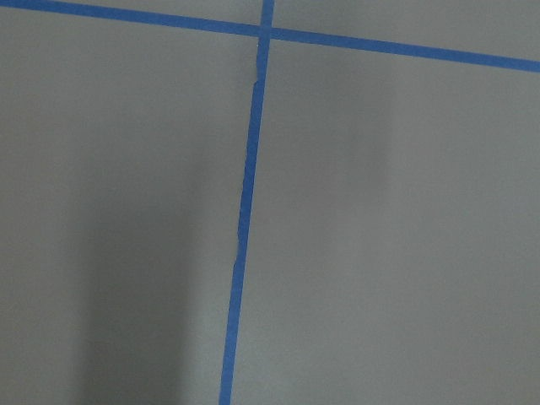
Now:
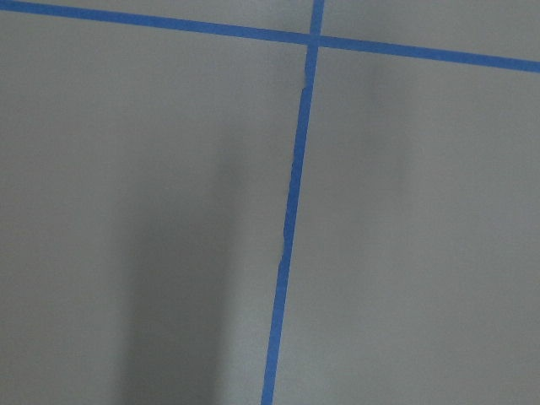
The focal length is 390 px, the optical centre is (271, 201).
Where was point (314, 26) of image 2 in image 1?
[265, 18]
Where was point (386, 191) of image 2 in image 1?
[342, 187]
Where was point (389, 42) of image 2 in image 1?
[342, 34]
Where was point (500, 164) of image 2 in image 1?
[454, 158]
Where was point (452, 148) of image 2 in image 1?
[407, 142]
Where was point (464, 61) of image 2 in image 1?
[417, 53]
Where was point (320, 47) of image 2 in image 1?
[271, 39]
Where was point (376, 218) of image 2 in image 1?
[332, 215]
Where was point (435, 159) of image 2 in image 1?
[390, 154]
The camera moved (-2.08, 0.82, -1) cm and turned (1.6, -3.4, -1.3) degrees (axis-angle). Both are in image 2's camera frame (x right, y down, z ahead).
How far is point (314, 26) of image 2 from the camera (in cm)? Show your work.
Match in image 1: (265, 18)
Lens distortion: small
With the camera's turn undone = (265, 18) rotated by (-1.6, 3.4, 1.3) degrees = (292, 31)
Shift in x = 292 - 314 = -22 px
Pixels from centre = 292 - 271 = 21 px
Depth = (focal length × move right - pixels from centre × move ahead) / shift = (390 × (-2.08) - 21 × (-1)) / (-22) = (-811.2 - (-21)) / (-22) = -790.2 / (-22) = 35.9 cm
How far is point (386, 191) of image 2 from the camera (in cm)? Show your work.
Match in image 1: (342, 187)
Lens distortion: small
With the camera's turn undone = (342, 187) rotated by (-1.6, 3.4, 1.3) degrees = (366, 200)
Shift in x = 366 - 386 = -20 px
Pixels from centre = 366 - 271 = 95 px
Depth = (focal length × move right - pixels from centre × move ahead) / shift = (390 × (-2.08) - 95 × (-1)) / (-20) = (-811.2 - (-95)) / (-20) = -716.2 / (-20) = 35.8 cm
